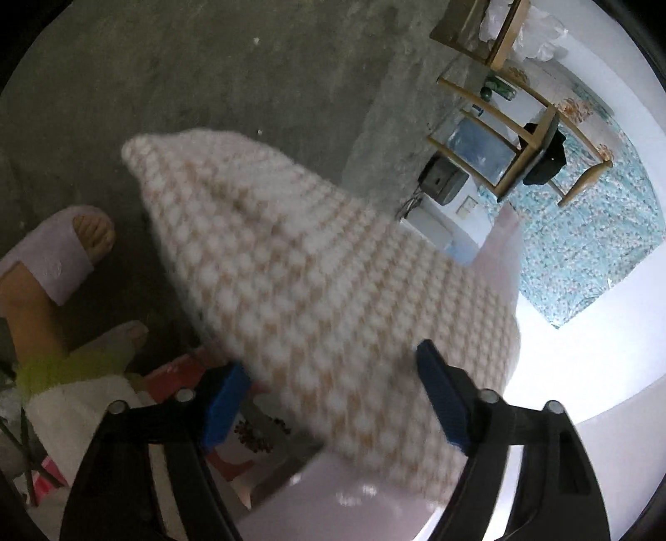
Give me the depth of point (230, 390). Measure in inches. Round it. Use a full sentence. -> Point (230, 390) sits 3 inches from the camera.
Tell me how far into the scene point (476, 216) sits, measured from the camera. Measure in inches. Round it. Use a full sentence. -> The distance between the lens and point (476, 216) is 56 inches.
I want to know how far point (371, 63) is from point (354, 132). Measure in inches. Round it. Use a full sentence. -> The vector from point (371, 63) to point (354, 132) has a length of 8 inches.
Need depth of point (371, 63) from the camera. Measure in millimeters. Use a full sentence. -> Looking through the camera, point (371, 63) is about 401 millimeters away.
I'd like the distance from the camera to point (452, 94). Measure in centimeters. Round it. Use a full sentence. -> Looking through the camera, point (452, 94) is about 76 centimeters away.
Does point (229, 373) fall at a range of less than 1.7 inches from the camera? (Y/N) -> N.
